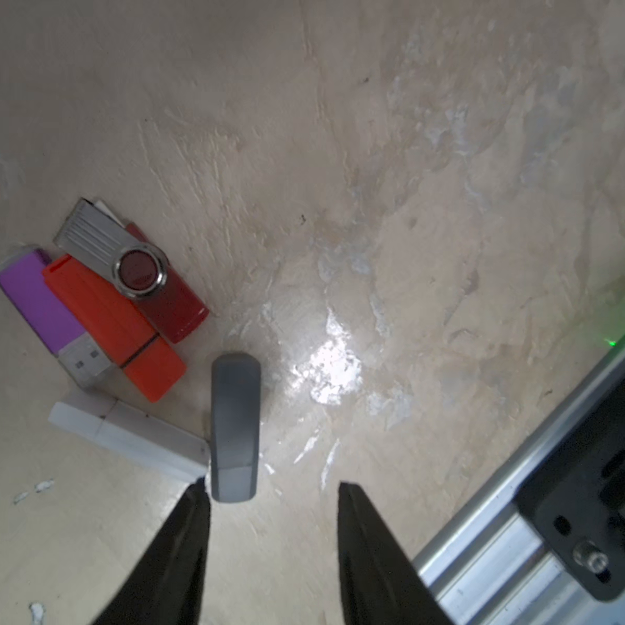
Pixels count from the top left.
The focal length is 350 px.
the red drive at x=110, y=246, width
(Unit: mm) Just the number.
18

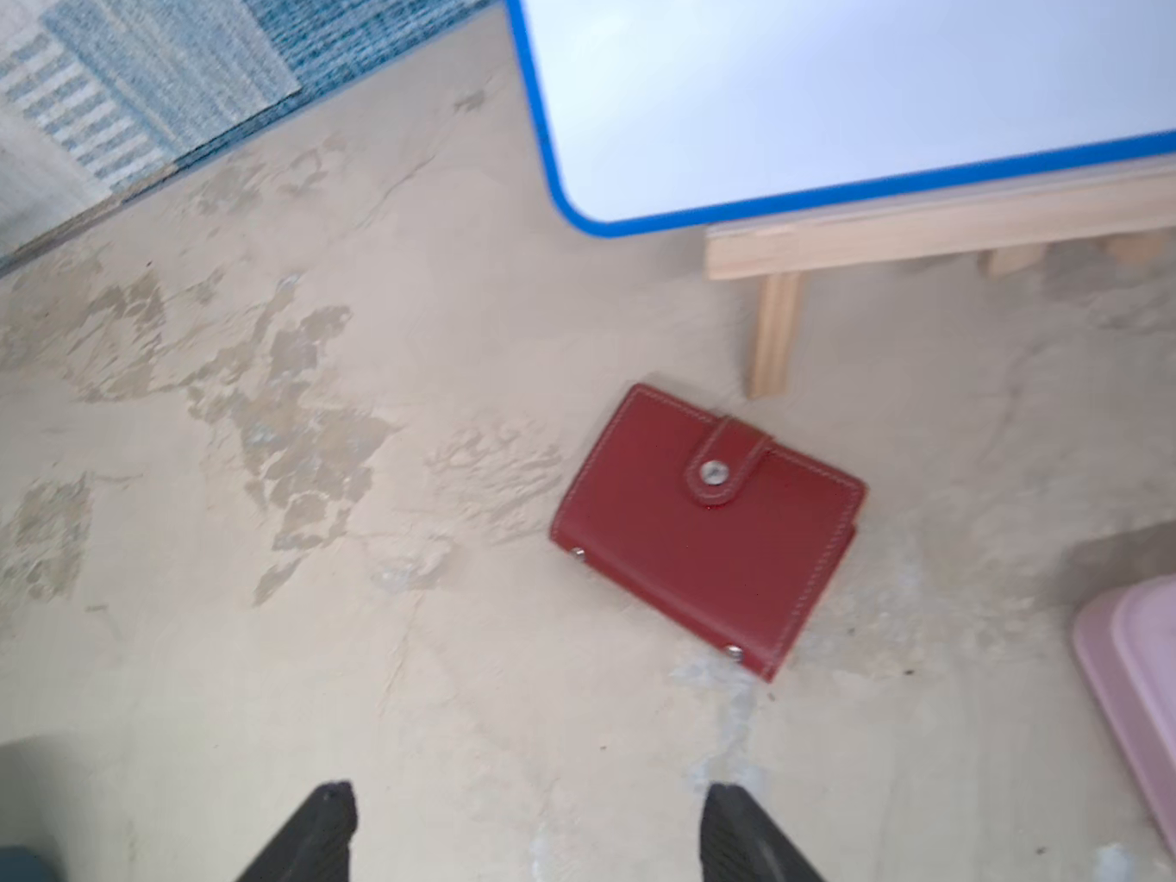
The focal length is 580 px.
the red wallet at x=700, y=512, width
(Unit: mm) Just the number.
105

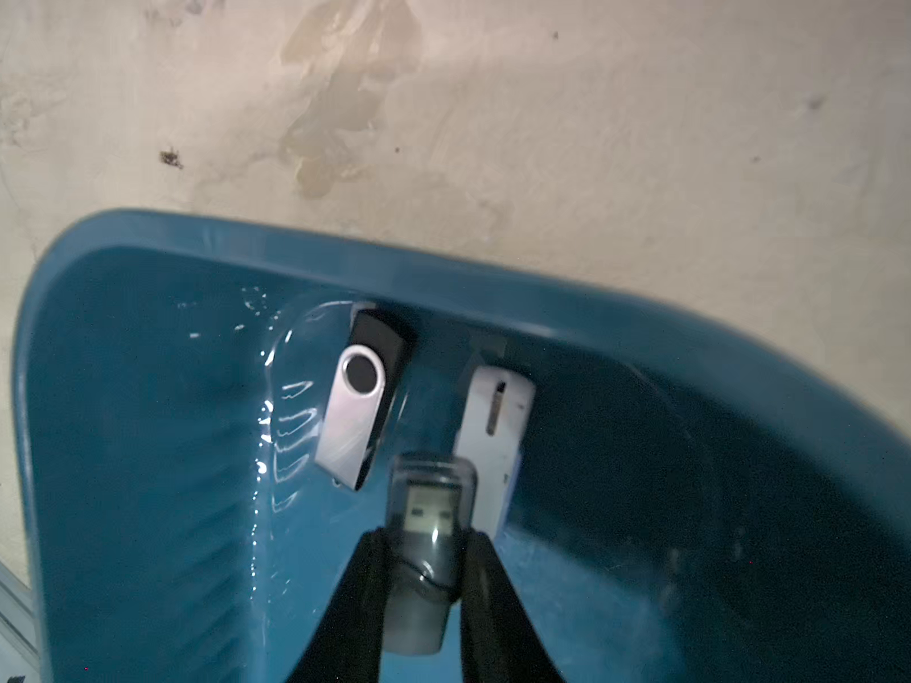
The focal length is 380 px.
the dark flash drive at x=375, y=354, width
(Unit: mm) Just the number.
18

